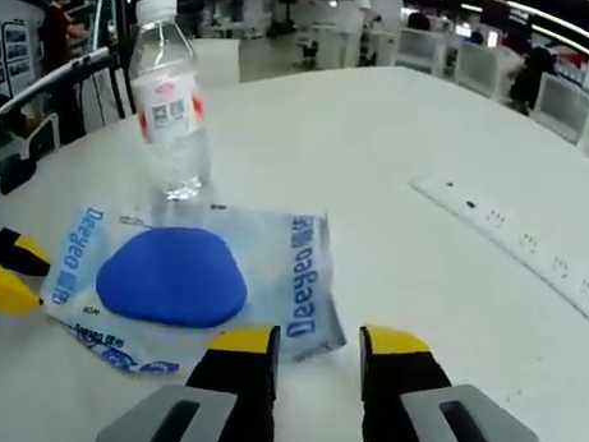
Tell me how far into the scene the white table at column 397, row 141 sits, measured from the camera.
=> 31.7 centimetres
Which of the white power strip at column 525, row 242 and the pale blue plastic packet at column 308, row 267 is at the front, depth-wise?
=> the pale blue plastic packet
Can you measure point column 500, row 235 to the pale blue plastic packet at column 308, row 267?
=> 18.0 centimetres
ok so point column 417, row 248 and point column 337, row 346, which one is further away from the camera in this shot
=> point column 417, row 248
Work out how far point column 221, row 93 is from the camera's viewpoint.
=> 48.1 centimetres
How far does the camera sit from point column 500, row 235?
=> 19.1 centimetres
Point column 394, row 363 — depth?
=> 7.1 centimetres
